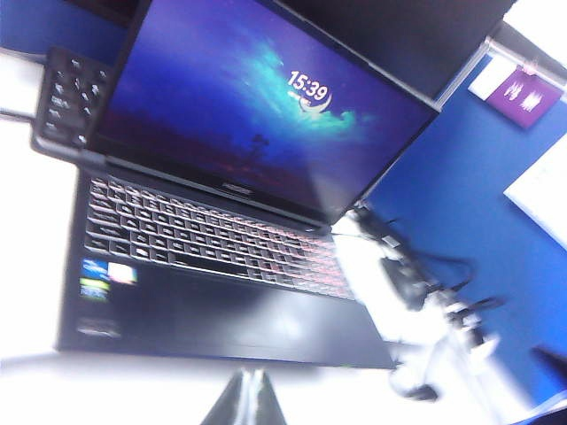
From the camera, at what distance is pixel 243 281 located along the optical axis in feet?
1.353

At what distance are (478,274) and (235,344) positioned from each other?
622 mm

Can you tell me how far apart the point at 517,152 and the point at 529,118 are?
0.225 feet

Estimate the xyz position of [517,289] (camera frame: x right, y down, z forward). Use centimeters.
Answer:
(41.7, 13.9, 74.4)

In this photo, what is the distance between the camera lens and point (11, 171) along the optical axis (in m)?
0.378

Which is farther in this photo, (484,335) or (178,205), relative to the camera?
(484,335)

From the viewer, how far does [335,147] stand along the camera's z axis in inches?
19.99

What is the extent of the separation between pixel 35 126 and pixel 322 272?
0.361m

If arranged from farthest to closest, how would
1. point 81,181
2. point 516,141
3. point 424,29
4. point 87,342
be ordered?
1. point 516,141
2. point 424,29
3. point 81,181
4. point 87,342

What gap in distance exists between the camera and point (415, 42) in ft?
1.997

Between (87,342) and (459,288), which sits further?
(459,288)

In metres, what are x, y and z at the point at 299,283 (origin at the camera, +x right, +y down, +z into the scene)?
(0.009, 0.081, 0.463)

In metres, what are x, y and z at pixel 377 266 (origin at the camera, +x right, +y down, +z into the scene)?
(0.142, 0.087, 0.656)

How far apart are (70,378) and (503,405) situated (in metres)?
0.648

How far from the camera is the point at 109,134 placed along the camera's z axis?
42.0cm

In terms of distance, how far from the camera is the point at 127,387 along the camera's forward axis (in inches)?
13.20

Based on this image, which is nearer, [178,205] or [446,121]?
[178,205]

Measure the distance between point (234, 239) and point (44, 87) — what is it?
0.273 m

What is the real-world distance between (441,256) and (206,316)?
25.85 inches

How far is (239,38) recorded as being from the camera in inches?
15.17

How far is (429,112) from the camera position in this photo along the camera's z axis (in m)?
0.505

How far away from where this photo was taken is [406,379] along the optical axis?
56.2 centimetres

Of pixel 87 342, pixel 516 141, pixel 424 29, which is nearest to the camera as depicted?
pixel 87 342
